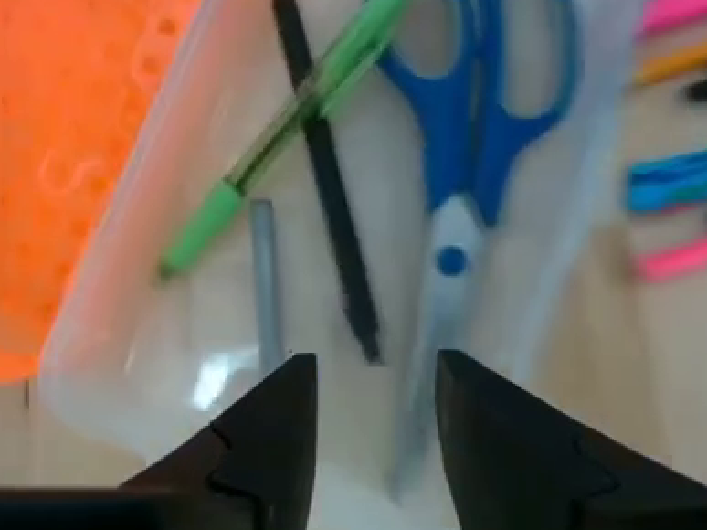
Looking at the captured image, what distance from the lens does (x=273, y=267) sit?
20.7 centimetres

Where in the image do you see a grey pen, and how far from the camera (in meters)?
(267, 286), 0.205 meters

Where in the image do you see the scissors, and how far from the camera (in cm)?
(472, 117), 20.5 cm

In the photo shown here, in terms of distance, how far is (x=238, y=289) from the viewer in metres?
0.207

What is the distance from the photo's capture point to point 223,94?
213mm

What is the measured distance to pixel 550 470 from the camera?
0.063 meters

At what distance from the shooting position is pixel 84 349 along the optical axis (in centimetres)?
18.6

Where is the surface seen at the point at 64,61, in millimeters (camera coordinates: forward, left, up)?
(228, 114, 80)

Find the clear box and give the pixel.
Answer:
(176,355)

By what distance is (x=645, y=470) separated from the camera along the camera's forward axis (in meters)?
0.063

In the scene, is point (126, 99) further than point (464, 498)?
Yes

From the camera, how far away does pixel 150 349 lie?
203 mm

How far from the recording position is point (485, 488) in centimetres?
8.0

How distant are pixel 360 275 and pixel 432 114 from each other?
0.196 feet

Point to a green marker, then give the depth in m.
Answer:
[284, 121], 0.204 m

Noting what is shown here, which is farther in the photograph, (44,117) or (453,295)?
(44,117)

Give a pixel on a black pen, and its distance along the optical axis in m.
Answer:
[326, 174], 0.205 m

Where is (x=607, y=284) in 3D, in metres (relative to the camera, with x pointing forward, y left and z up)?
(0.204, -0.086, -0.007)

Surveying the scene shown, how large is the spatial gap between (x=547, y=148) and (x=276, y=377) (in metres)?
0.154

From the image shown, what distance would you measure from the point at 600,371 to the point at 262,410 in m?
0.154

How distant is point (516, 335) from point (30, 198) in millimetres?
185
